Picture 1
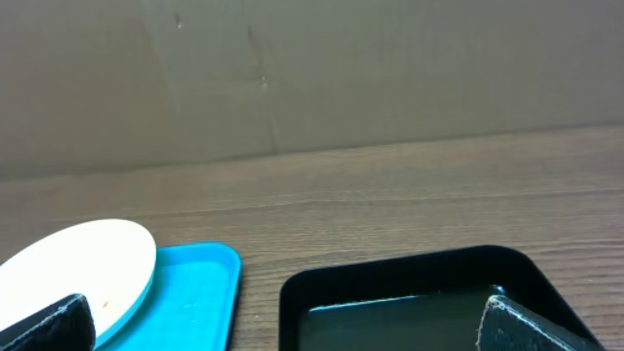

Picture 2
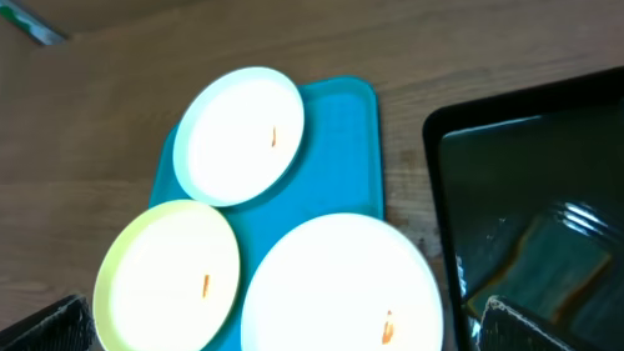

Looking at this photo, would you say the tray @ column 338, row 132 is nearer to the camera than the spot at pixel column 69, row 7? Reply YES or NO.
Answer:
YES
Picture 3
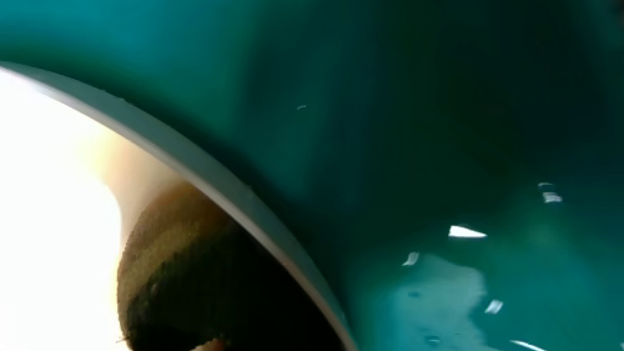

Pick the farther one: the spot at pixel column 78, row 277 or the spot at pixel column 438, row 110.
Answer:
The spot at pixel column 78, row 277
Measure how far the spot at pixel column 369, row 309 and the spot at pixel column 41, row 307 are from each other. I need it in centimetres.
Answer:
10.8 centimeters
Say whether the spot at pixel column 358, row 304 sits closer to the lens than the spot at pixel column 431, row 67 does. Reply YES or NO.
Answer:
NO
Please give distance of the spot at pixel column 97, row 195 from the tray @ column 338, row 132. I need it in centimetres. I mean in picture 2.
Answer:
38.5 centimeters
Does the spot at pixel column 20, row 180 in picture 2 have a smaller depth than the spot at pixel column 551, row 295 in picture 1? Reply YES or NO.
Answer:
NO
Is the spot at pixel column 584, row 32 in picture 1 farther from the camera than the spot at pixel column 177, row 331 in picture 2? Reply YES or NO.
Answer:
YES
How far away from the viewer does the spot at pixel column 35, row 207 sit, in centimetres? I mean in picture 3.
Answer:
11.0 centimeters
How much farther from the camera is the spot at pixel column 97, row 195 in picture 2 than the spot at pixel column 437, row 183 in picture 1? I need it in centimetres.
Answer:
8.7 centimeters
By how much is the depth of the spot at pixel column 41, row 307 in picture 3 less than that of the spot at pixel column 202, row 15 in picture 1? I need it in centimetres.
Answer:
43.7 centimeters
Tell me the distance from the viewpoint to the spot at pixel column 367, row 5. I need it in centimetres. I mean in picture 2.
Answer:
55.2 centimeters
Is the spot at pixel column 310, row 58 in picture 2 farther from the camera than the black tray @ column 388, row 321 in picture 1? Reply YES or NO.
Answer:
YES
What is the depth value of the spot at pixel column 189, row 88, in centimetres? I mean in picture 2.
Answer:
62.6 centimeters
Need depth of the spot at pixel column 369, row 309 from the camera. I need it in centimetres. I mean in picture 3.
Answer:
9.9 centimeters
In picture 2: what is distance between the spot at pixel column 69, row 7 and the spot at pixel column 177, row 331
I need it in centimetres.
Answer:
75.6 centimeters
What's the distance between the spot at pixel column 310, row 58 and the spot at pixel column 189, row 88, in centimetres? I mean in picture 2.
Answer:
20.8 centimeters
